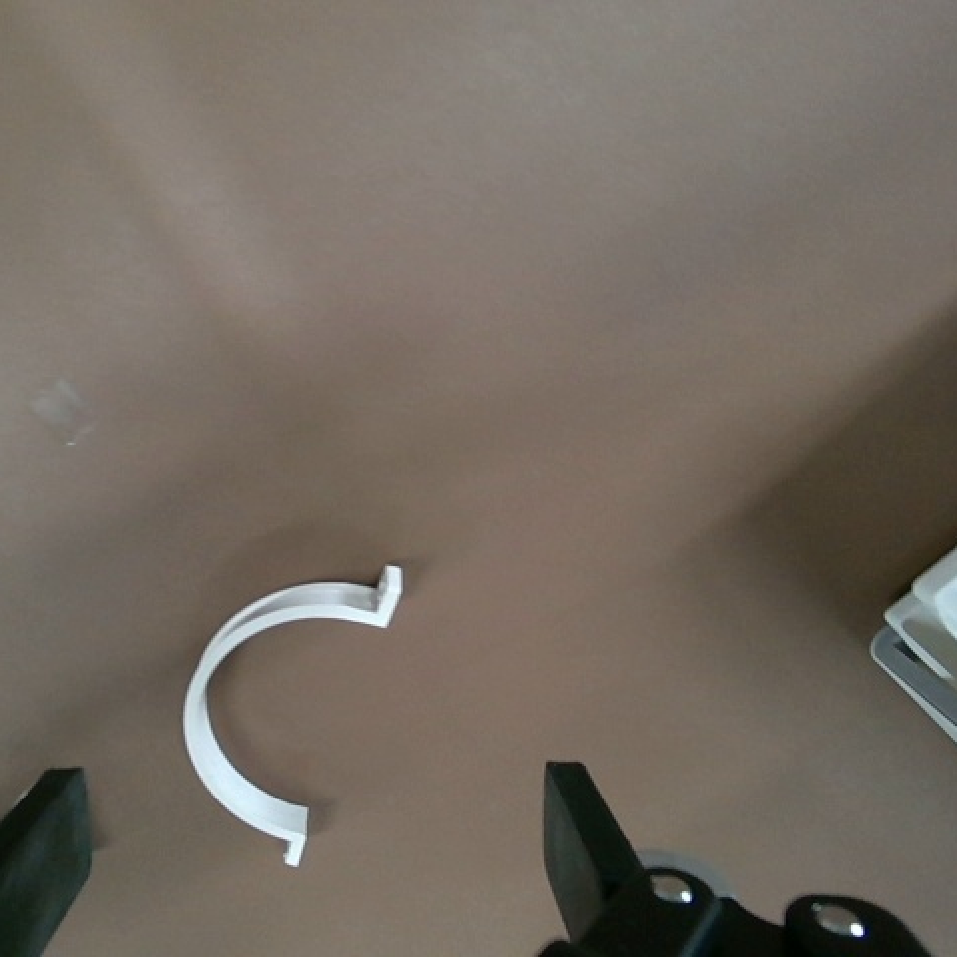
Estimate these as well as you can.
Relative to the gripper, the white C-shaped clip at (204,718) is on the left.
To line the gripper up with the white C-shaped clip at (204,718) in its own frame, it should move 86 millimeters left and 98 millimeters down.
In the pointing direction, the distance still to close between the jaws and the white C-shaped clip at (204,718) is 278 millimeters.
